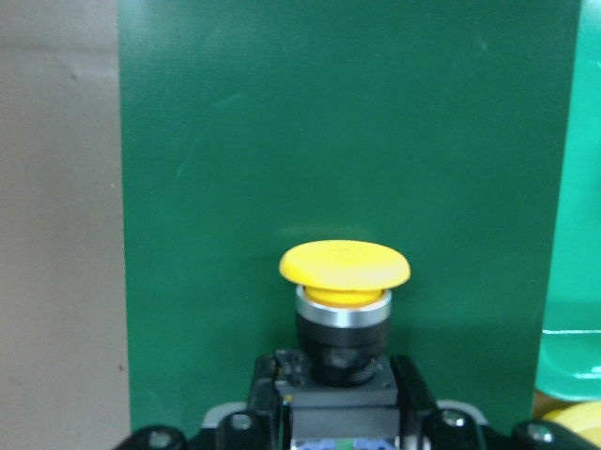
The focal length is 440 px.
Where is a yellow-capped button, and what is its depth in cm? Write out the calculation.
Pixel: (343, 274)
Edges: (282, 273), (409, 273)
Span in the image = 409 − 282 = 127 px
Physical span ≈ 3.9 cm
Depth = focal length × physical span / span in the image = 440 × 3.9 / 127 = 13.5 cm
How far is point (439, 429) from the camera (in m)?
0.107
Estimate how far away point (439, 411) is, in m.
0.115
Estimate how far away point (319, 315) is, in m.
0.125
